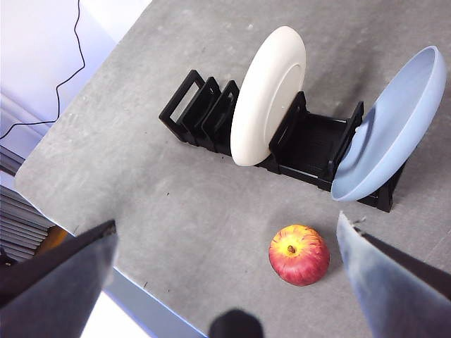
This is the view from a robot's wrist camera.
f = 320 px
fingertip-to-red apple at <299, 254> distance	27 cm
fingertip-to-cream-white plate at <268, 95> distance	27 cm
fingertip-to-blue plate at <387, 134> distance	35 cm
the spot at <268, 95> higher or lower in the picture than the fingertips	higher
